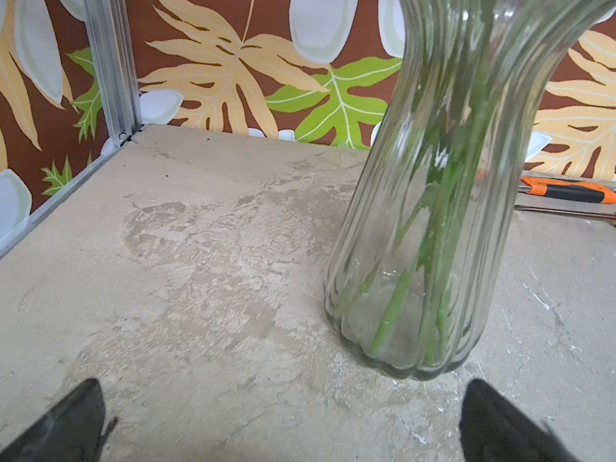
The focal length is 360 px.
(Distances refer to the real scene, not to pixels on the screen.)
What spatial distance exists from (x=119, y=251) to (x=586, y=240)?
1.421 ft

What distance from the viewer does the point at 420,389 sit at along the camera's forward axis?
0.235 metres

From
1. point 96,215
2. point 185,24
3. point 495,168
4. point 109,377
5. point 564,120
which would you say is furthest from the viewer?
point 564,120

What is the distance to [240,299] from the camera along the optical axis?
271 millimetres

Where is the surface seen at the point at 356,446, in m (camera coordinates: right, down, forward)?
(0.025, 0.107, 0.207)

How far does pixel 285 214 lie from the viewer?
35.4 centimetres

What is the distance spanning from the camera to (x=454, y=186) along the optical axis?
0.166 meters

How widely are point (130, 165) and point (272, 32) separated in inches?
9.15

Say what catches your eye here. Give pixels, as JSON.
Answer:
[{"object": "vase", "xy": [434, 190]}]

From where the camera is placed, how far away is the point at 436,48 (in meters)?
0.146

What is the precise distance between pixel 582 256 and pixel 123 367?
390 mm

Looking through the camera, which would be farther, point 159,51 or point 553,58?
point 159,51

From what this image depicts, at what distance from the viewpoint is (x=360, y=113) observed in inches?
19.24

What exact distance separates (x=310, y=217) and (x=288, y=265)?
0.221 feet

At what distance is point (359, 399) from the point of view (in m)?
0.226

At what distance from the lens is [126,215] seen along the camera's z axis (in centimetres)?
32.8

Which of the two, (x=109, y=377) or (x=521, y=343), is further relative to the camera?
(x=521, y=343)

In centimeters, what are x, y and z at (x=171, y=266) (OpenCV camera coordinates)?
(-11.1, 2.6, 28.7)
